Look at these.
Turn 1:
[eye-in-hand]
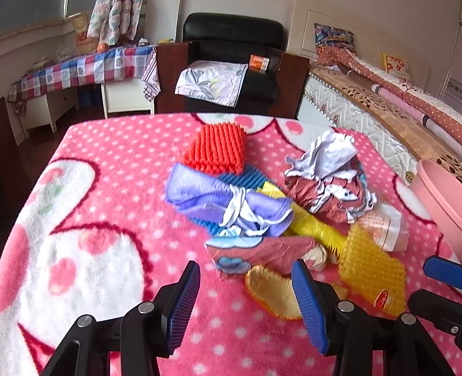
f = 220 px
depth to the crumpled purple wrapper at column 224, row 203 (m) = 0.151
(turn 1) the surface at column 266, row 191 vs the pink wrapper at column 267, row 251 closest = pink wrapper at column 267, row 251
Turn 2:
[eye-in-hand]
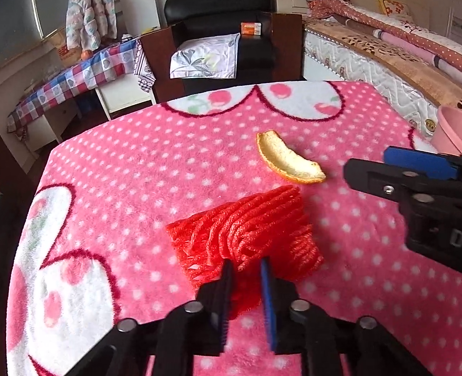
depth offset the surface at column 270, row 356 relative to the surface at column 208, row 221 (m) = -0.043
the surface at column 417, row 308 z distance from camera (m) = 0.091
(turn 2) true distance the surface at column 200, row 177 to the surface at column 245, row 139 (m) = 0.064
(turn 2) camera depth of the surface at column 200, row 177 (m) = 0.191
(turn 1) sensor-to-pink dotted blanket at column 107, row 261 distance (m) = 0.141
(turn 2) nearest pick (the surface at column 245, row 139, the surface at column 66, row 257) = surface at column 66, row 257
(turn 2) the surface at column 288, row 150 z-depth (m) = 0.186
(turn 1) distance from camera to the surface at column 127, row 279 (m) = 0.134
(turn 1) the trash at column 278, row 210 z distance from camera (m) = 0.137
